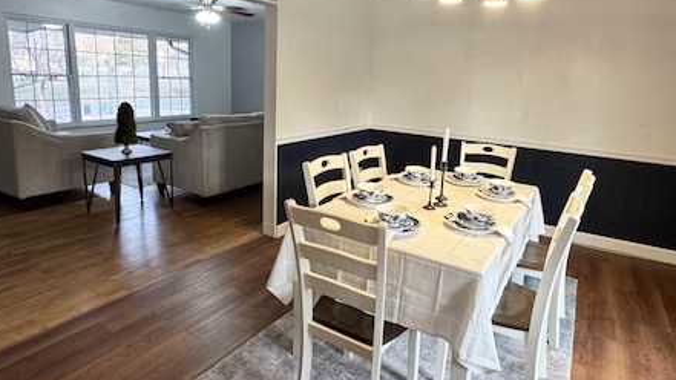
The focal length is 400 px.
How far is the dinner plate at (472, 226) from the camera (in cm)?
183.4
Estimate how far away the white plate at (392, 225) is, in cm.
183.4
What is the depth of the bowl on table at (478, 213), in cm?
192.7
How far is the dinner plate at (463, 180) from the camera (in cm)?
270.6
